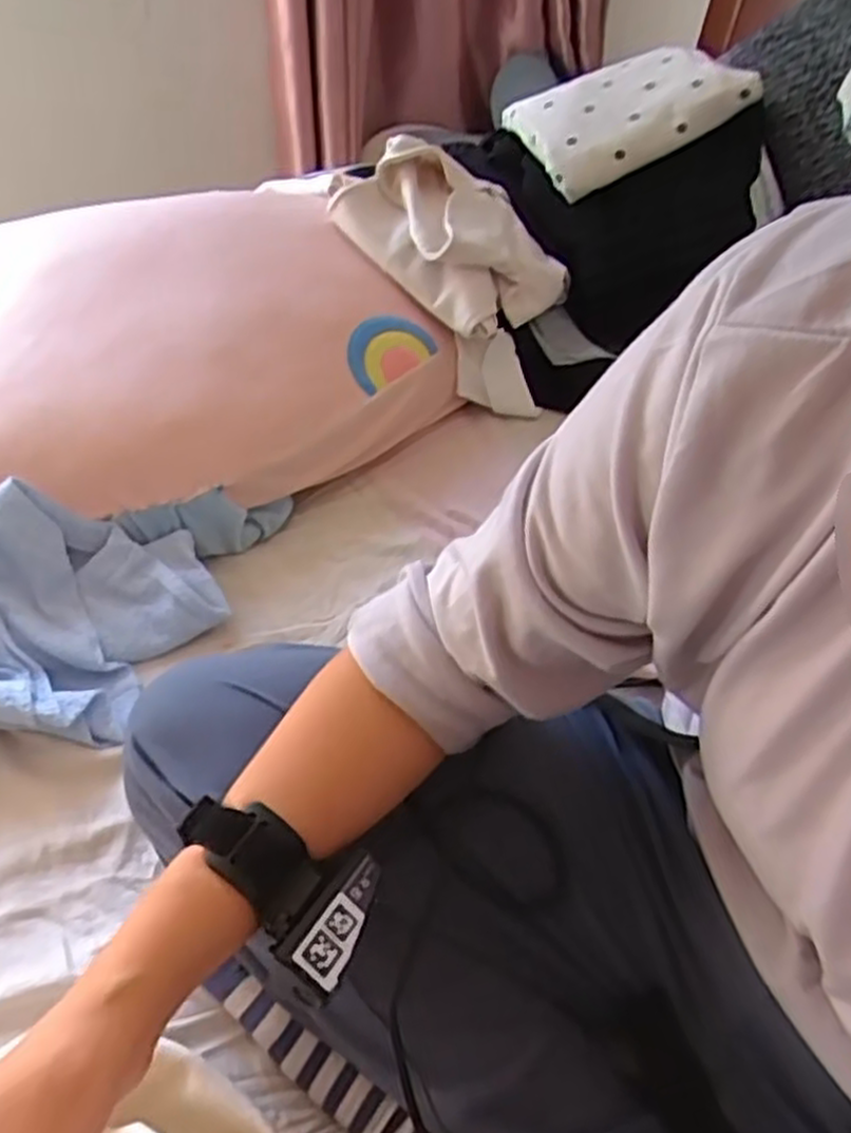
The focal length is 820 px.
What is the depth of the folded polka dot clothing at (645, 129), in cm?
86.2
